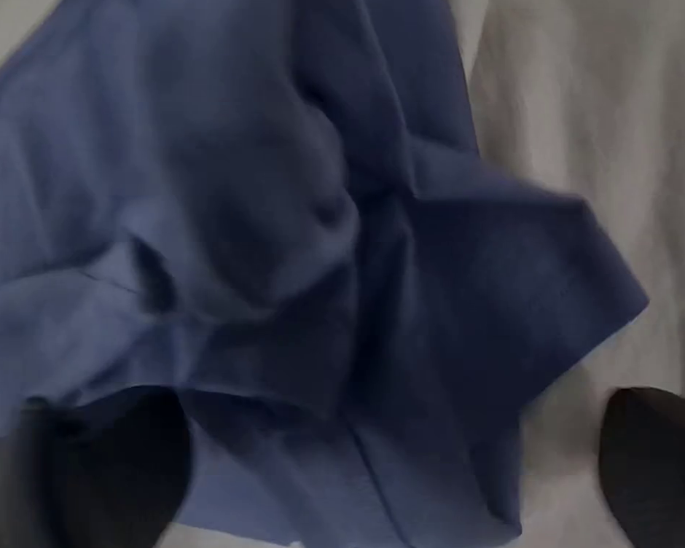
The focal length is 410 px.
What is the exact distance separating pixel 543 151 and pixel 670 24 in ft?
0.19

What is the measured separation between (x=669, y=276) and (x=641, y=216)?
0.70 inches

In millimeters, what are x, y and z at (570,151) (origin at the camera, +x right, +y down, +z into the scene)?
(60, -30, 94)

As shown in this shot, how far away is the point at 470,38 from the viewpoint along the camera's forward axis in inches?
4.00

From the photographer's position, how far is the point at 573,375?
0.09 meters

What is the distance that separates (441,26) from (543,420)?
105mm

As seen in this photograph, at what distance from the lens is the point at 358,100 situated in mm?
86

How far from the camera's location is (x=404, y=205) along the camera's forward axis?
0.302 ft

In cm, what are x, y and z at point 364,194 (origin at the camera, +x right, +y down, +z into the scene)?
(0.5, -1.8, 9.5)

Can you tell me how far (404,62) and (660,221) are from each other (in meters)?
0.08

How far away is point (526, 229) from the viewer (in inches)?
3.37

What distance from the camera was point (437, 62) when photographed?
9.1 cm

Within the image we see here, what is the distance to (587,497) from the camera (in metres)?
0.10

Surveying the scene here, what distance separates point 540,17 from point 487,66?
23 mm

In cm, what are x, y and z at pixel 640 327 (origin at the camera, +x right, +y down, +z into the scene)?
(7.5, 1.7, 8.8)

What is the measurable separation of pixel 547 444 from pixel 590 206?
0.213ft

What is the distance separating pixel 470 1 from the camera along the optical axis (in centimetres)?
10.1

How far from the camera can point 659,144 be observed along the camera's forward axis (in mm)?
83
